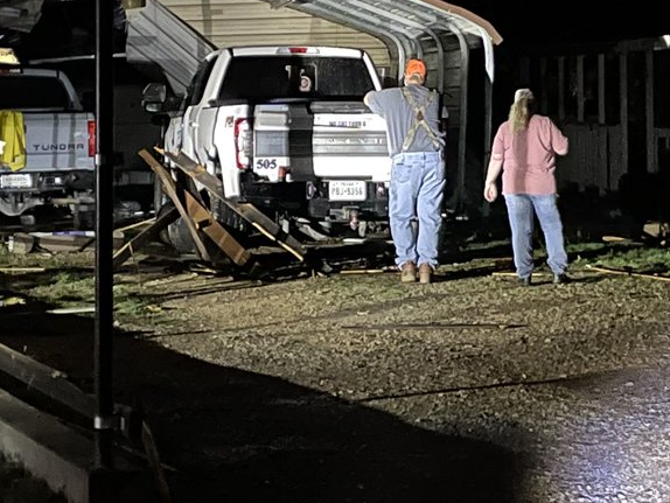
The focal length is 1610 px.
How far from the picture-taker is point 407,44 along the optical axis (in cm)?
2047

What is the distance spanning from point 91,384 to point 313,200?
654cm

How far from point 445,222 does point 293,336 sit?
26.3 ft

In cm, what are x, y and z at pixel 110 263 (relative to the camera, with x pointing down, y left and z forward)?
(4, 88, 636)

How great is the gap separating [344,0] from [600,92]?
6.71 m

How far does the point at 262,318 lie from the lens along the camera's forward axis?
11.9 meters

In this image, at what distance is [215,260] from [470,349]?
197 inches

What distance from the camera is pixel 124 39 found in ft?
83.2

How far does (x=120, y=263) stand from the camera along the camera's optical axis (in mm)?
14714

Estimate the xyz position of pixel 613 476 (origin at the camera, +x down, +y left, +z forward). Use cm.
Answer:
(97, -120, 691)

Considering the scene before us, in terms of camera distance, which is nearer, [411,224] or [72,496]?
[72,496]

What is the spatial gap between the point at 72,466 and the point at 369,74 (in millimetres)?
11616

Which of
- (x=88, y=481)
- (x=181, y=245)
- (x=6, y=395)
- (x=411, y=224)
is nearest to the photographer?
(x=88, y=481)

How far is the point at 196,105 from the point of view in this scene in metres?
17.6

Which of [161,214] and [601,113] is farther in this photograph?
[601,113]

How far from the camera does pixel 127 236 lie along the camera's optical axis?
1569 cm

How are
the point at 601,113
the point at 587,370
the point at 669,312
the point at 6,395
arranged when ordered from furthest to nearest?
the point at 601,113
the point at 669,312
the point at 587,370
the point at 6,395

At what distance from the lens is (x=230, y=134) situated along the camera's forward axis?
15.6 m

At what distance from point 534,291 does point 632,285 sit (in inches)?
33.6

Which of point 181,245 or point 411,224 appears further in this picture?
point 181,245

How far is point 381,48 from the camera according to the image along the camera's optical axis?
77.7ft

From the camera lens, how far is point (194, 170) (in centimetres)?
1531

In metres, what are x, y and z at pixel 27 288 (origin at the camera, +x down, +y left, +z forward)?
(0.31, 2.59, 13.77)
